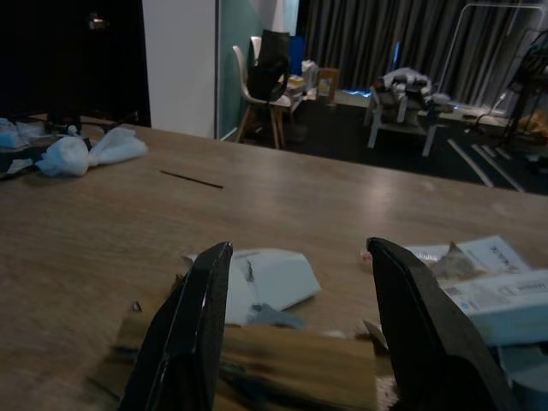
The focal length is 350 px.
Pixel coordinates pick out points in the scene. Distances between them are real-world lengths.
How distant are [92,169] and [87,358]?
0.300 m

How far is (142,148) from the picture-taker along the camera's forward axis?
1.622ft

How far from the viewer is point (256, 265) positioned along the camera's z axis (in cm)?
25.8

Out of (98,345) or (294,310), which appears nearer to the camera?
(98,345)

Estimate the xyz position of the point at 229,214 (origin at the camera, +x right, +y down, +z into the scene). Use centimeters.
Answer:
(-4.5, 1.6, 37.3)

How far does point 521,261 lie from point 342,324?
20.0 centimetres

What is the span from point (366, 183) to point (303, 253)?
200 mm

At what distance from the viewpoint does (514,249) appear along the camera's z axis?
1.123 feet

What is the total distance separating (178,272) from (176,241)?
0.153 ft

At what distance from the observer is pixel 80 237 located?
31.2 cm

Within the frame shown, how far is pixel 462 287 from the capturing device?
0.241 metres

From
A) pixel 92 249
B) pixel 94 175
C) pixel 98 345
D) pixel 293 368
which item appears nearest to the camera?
pixel 293 368

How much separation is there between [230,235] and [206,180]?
0.133 metres

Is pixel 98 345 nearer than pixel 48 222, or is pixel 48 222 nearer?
pixel 98 345

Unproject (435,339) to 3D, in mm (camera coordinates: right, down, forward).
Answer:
(32, 28, 69)

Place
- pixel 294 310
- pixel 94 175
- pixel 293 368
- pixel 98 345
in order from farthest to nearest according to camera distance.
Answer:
1. pixel 94 175
2. pixel 294 310
3. pixel 98 345
4. pixel 293 368

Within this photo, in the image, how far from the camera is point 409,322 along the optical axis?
0.080 m

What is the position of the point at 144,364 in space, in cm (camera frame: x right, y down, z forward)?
(-2.4, 3.1, 6.6)

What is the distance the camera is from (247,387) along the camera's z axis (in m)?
0.183

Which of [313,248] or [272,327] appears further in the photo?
[313,248]

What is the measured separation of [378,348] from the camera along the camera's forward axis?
0.723ft

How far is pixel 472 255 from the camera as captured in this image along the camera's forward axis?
0.325 meters

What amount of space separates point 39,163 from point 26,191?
4.4cm
